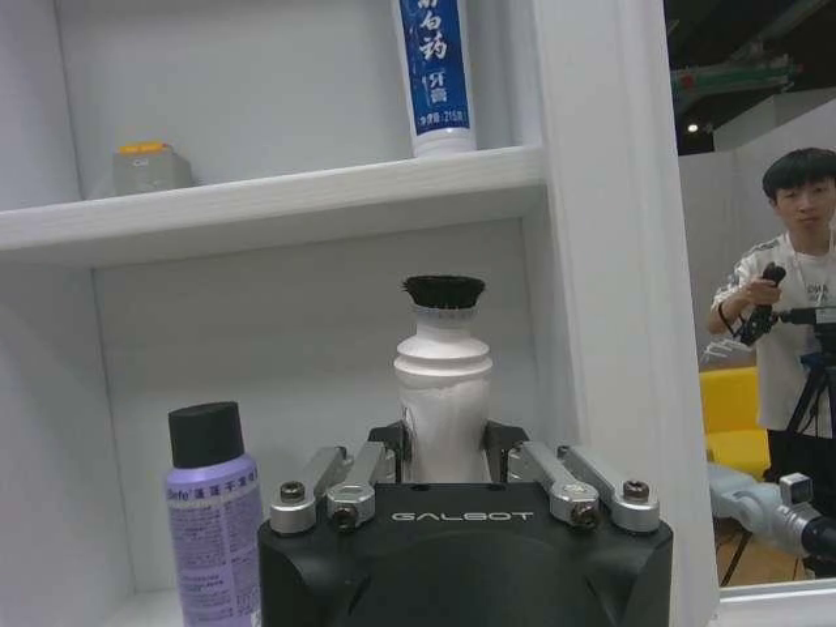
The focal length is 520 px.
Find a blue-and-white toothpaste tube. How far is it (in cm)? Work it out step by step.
Position in the image: (431, 26)
Opposite edges: (404, 79), (467, 72)
Size in pixels = √((467 - 404)² + (79 - 72)²) = 63 px
True size ≈ 3.3 cm
Depth = focal length × true size / size in pixels = 520 × 3.3 / 63 = 27.2 cm
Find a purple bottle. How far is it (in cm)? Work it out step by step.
Position in the image: (213, 497)
Opposite edges: (171, 522), (261, 511)
Size in pixels = √((261 - 171)² + (522 - 511)²) = 91 px
True size ≈ 4.2 cm
Depth = focal length × true size / size in pixels = 520 × 4.2 / 91 = 24.0 cm
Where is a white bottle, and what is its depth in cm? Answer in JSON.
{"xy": [442, 365], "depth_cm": 19.1}
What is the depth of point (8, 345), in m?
0.249
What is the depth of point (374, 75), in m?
0.307
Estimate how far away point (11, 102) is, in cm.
26.7
